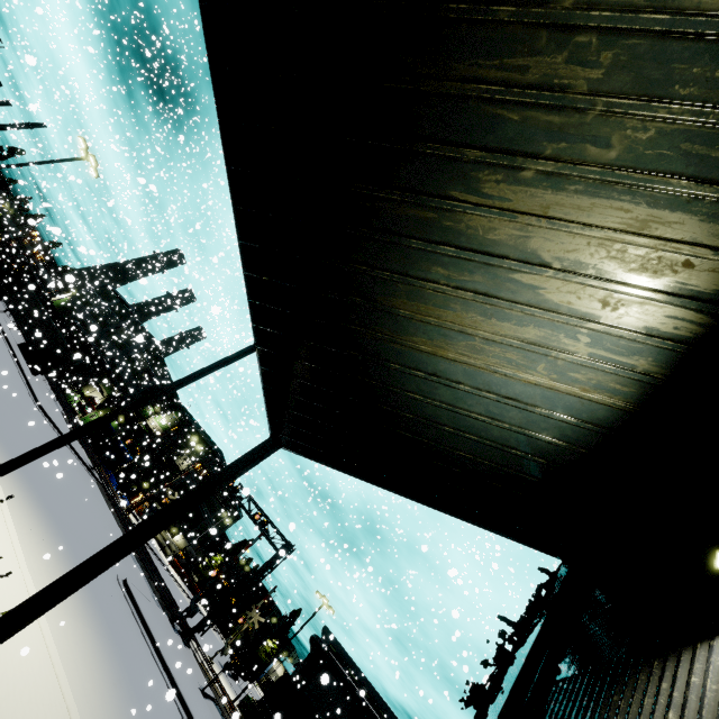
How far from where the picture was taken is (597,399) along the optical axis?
4.46 meters

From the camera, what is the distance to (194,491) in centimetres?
694

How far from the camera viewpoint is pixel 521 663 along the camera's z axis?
203 inches

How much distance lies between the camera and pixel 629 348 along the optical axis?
3.95m

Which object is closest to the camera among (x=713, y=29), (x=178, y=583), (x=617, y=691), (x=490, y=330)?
(x=713, y=29)

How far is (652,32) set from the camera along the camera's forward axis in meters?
2.56

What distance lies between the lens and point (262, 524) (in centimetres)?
2928

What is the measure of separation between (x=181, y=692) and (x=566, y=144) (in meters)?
22.1

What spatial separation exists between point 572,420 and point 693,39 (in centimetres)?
384

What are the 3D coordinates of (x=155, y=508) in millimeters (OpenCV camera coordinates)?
(-32418, 23666, 57156)

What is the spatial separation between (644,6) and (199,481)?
72.8 metres

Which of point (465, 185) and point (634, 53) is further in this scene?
point (465, 185)

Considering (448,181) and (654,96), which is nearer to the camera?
(654,96)

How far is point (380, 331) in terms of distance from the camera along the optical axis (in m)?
5.10

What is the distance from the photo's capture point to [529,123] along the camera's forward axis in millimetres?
3113

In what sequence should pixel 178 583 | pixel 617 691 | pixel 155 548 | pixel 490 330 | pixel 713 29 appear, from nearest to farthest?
pixel 713 29
pixel 617 691
pixel 490 330
pixel 155 548
pixel 178 583

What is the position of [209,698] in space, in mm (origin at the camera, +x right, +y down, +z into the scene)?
(-9028, 20390, 21641)

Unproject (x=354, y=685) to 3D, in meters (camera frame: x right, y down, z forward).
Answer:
(-0.55, 35.75, 39.38)

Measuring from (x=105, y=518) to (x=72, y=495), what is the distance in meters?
7.38

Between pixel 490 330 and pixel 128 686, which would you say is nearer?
pixel 490 330

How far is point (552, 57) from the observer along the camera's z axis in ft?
9.27

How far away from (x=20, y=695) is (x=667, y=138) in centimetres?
1075

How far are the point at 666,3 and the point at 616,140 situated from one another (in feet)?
2.66
